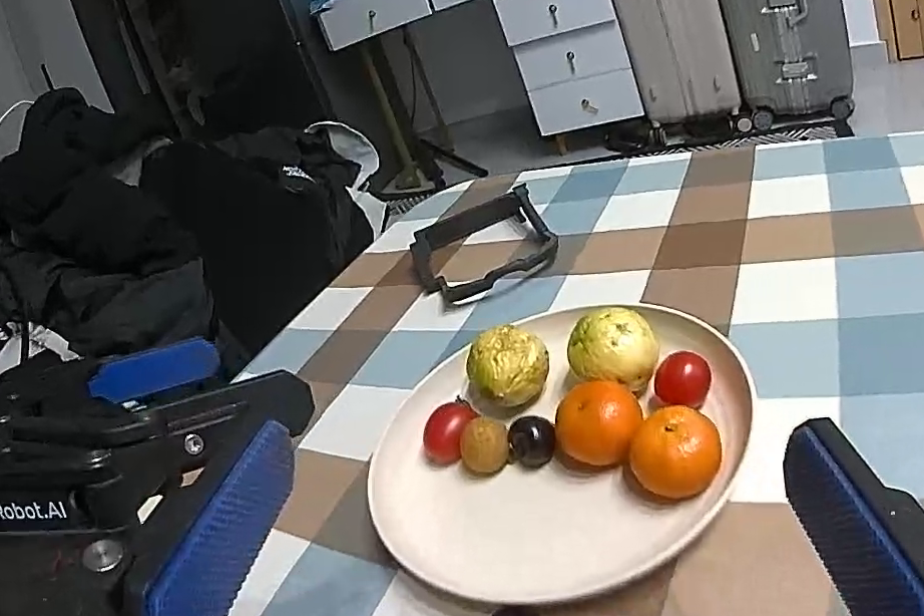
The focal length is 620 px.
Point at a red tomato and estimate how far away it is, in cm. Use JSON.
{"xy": [440, 439], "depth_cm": 31.4}
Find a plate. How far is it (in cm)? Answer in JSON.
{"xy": [551, 535], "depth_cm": 26.2}
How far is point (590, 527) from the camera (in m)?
0.26
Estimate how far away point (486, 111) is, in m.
2.41
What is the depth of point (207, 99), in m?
2.20
